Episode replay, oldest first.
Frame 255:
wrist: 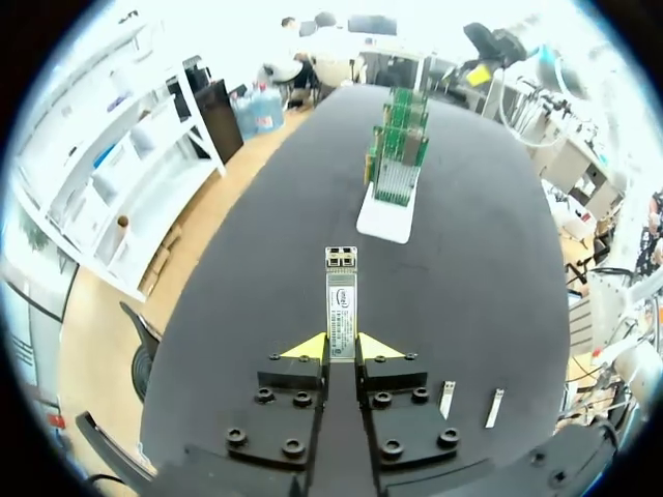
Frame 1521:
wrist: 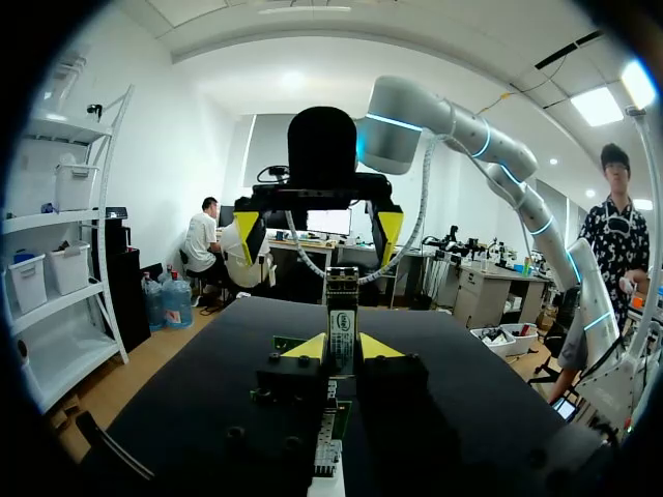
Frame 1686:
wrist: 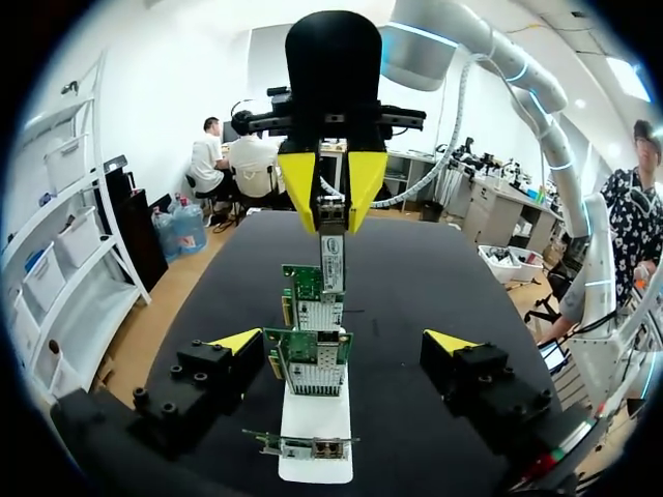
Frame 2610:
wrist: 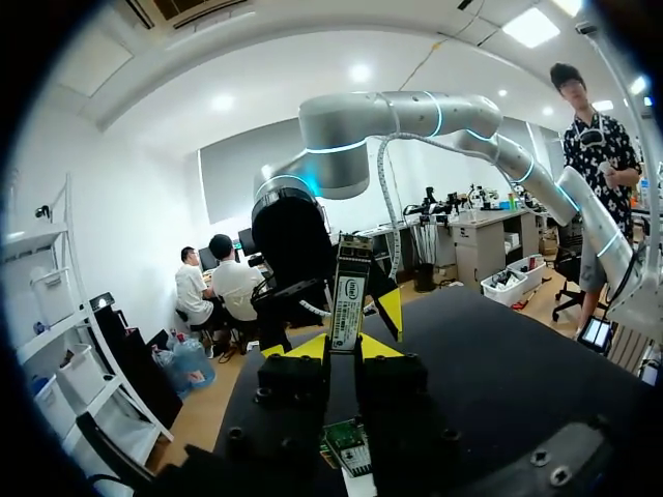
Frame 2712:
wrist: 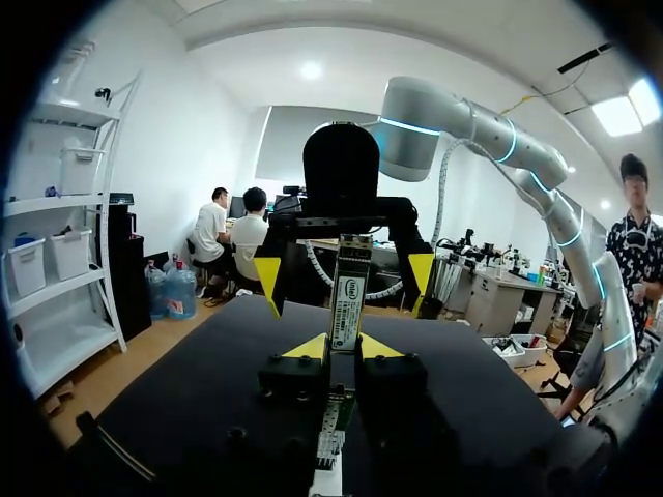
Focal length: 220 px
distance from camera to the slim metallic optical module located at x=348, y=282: 95 millimeters.
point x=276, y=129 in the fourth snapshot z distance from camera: 2603 millimeters.
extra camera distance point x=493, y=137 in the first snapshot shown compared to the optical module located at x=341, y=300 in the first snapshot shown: 379 millimeters.
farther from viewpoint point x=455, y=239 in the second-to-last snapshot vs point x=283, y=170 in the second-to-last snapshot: Point x=455, y=239 in the second-to-last snapshot.
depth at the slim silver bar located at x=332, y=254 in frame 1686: 136 millimeters.
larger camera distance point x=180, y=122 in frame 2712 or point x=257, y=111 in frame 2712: Point x=257, y=111 in frame 2712.
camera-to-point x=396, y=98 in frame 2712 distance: 252 millimeters.
